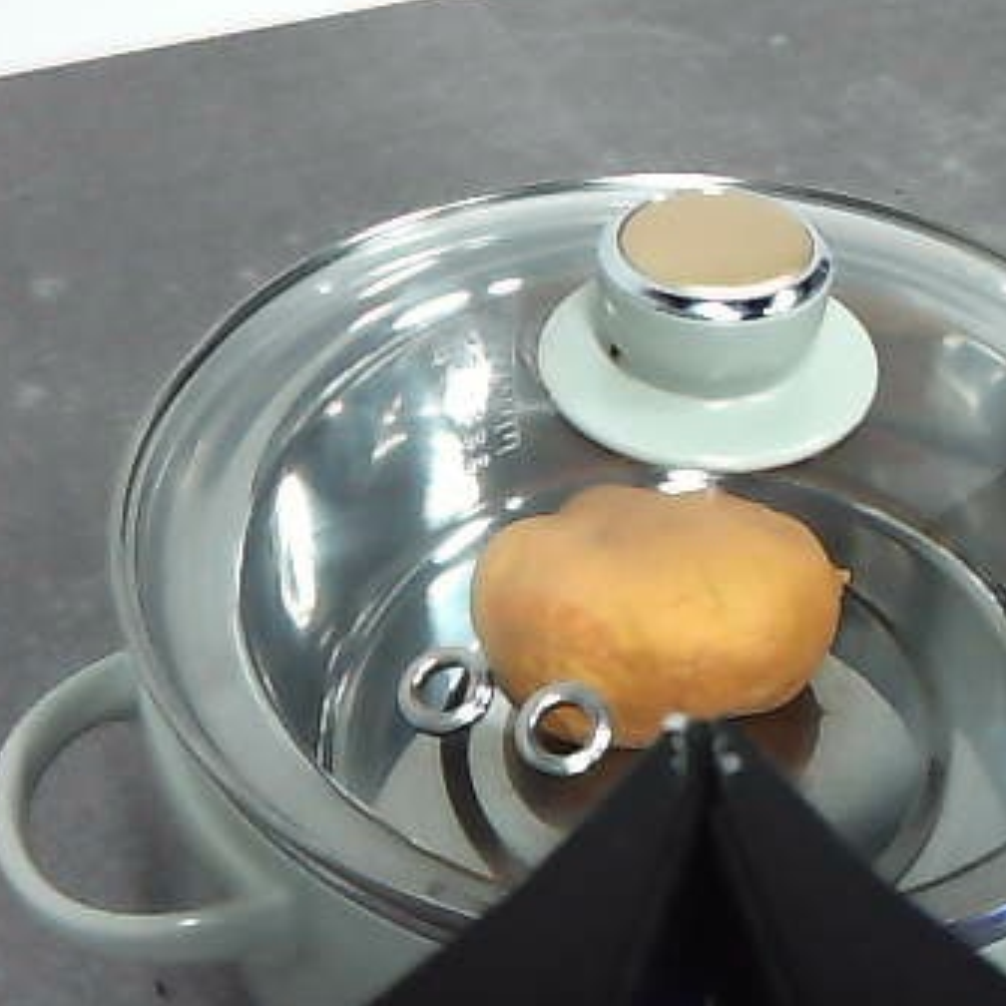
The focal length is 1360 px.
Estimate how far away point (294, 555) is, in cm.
32.1
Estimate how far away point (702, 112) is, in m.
0.69
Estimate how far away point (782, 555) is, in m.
0.31
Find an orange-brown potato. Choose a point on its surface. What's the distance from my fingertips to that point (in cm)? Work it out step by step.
Where the fingertips would meet: pixel (701, 764), depth: about 13.3 cm
Orange-brown potato: pixel (690, 606), depth: about 29.9 cm
Ahead = object depth - fingertip depth = 29.9 - 13.3 = 16.6 cm
Right of the fingertips: about -0.3 cm
Down from the fingertips: about -0.1 cm
Distance = sqrt(ahead^2 + right^2 + down^2) = sqrt(16.6^2 + (-0.3)^2 + (-0.1)^2) = 16.6 cm
